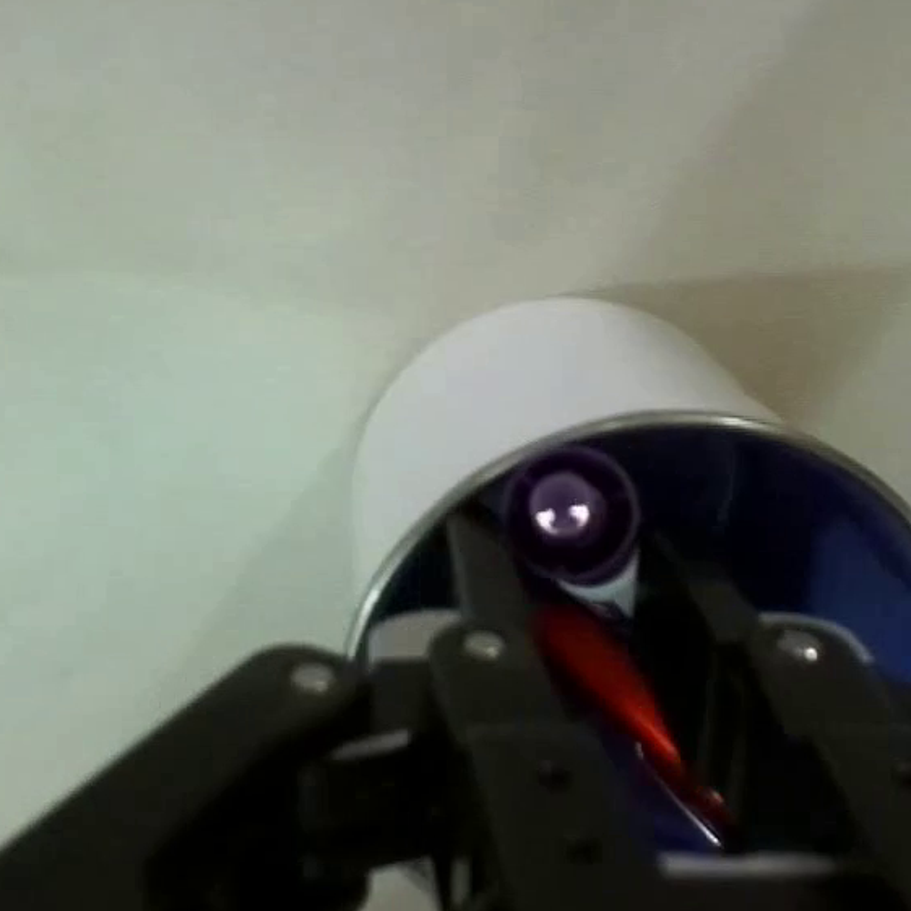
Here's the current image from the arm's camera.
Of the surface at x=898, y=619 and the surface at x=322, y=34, the surface at x=322, y=34 is lower.
